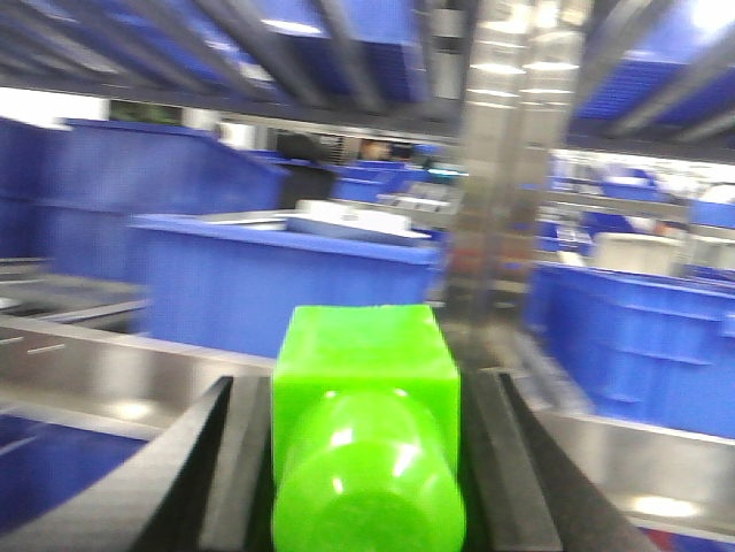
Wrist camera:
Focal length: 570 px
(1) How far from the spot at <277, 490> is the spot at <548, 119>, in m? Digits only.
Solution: 0.694
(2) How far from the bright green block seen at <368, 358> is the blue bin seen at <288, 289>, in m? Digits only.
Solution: 0.559
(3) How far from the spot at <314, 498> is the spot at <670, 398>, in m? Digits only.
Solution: 0.655
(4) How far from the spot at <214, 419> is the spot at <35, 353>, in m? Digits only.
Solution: 0.715
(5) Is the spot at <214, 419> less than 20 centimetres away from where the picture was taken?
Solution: Yes
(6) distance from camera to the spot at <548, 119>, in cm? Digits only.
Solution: 70.4
